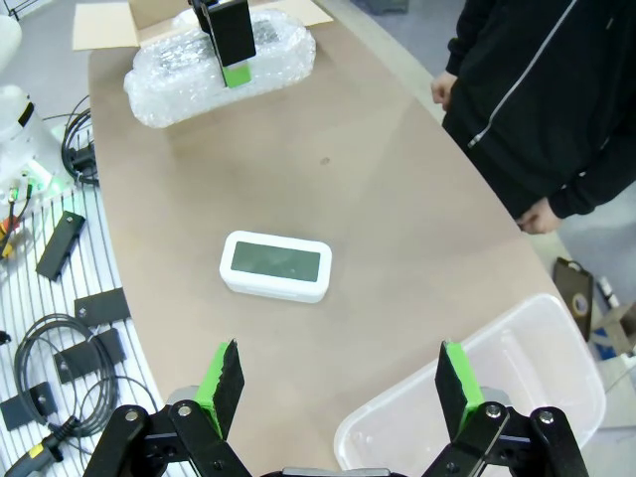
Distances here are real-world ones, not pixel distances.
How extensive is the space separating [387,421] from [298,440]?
4.47 inches

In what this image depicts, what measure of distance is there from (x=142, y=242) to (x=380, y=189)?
37.0 cm

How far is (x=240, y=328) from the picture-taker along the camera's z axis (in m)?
0.452

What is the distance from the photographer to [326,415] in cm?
41.4

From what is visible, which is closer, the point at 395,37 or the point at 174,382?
the point at 174,382

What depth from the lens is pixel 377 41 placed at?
81.41 inches

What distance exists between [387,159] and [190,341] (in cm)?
41.1

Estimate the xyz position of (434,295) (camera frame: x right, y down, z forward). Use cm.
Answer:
(16.5, 6.9, 48.8)

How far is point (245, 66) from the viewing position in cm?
27.0

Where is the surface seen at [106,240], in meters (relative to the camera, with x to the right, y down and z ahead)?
(-0.422, -0.012, 0.639)

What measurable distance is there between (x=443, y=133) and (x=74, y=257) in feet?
2.503

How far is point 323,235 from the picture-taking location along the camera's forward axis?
514 millimetres

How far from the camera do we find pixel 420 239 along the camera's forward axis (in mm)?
522

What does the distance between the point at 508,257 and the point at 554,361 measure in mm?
182

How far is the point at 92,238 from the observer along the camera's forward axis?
639 mm

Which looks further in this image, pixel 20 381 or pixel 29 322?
pixel 29 322

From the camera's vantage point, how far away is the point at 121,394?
525 mm

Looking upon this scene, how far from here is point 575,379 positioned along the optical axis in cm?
38.0

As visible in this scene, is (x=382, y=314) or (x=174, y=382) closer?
(x=174, y=382)

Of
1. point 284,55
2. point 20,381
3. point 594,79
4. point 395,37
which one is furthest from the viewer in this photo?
point 395,37

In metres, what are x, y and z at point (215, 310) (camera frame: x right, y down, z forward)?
(-0.135, 0.084, 0.459)

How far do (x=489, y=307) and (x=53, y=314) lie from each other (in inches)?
29.86

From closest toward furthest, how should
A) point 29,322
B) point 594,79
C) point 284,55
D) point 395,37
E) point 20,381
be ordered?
1. point 284,55
2. point 594,79
3. point 20,381
4. point 29,322
5. point 395,37
